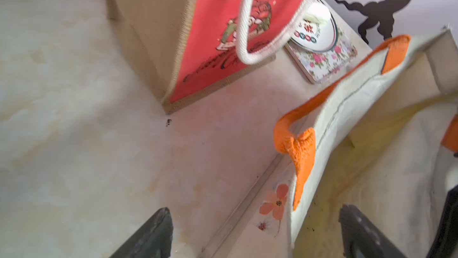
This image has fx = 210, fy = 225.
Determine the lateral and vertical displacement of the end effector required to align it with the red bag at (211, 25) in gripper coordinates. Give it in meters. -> You'd move 0.045 m left and 0.052 m up.
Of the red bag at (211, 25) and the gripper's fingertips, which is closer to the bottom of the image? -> The gripper's fingertips are nearer the bottom of the image than the red bag at (211, 25).
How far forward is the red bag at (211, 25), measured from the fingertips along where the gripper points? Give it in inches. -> About 6.6 in along the axis.
